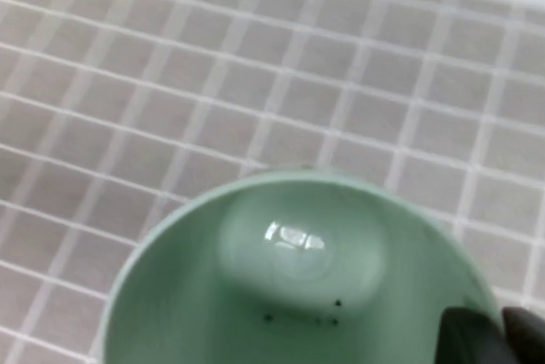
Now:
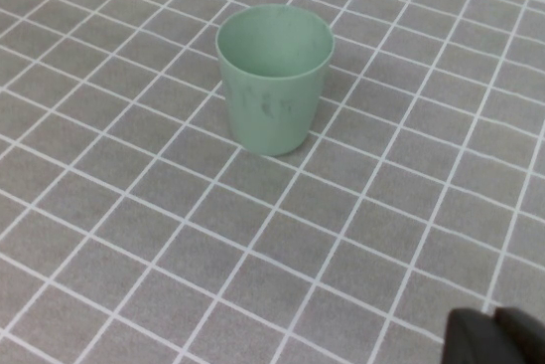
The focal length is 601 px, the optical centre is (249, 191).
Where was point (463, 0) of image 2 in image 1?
[425, 19]
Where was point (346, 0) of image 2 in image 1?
[282, 52]
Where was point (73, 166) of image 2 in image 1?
out of view
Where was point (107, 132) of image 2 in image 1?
[31, 333]
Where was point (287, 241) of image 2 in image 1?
out of view
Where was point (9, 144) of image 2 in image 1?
out of view
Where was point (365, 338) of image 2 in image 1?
out of view
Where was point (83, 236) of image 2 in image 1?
out of view
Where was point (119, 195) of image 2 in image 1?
out of view
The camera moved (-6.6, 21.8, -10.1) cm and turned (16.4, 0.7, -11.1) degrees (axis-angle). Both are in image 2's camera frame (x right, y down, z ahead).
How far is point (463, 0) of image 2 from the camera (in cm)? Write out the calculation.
In image 1: (425, 19)
Lens distortion: small
Without the rotation = (425, 19) rotated by (-16.4, -0.7, 11.1) degrees = (424, 229)
Parallax in y = 229 - 0 = 229 px
Pixels from centre = 229 - 191 = 38 px
Depth = (focal length * move down - pixels from centre * move ahead) / parallax = (601 * 21.8 - 38 * (-10.1)) / 229 = (13101.8 - (-383.8)) / 229 = 13485.6 / 229 = 58.9 cm
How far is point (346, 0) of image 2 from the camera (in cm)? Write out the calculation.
In image 1: (282, 52)
Lens distortion: small
Without the rotation = (282, 52) rotated by (-16.4, -0.7, 11.1) degrees = (283, 233)
Parallax in y = 233 - 0 = 233 px
Pixels from centre = 233 - 191 = 42 px
Depth = (focal length * move down - pixels from centre * move ahead) / parallax = (601 * 21.8 - 42 * (-10.1)) / 233 = (13101.8 - (-424.2)) / 233 = 13526 / 233 = 58.1 cm
